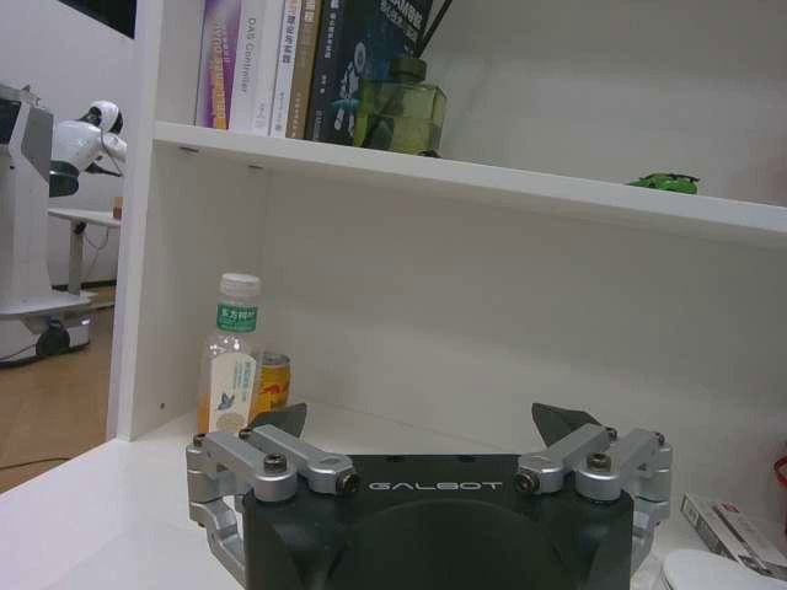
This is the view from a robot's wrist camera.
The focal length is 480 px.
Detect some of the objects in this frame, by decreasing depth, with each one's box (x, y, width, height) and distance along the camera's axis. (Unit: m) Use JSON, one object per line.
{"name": "orange can", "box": [250, 352, 40, 70], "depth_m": 0.590}
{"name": "green glass bottle", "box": [354, 57, 92, 97], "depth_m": 0.527}
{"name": "book", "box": [194, 0, 47, 129], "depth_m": 0.507}
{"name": "book", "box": [229, 0, 37, 132], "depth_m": 0.507}
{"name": "book", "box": [306, 0, 126, 145], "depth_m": 0.506}
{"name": "white round lid", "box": [220, 273, 41, 26], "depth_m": 0.498}
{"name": "clear plastic bottle", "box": [198, 273, 63, 160], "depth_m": 0.496}
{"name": "book", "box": [251, 0, 34, 135], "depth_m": 0.492}
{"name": "book", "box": [271, 0, 32, 138], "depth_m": 0.482}
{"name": "book", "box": [287, 0, 35, 139], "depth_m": 0.479}
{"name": "green toy car", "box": [630, 173, 70, 21], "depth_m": 0.419}

